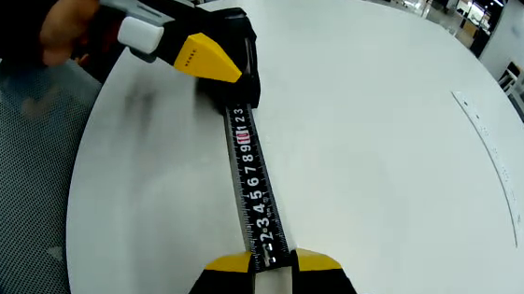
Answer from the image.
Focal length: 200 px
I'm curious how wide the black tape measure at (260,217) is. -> 0.024m
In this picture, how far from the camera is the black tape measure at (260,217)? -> 0.124m
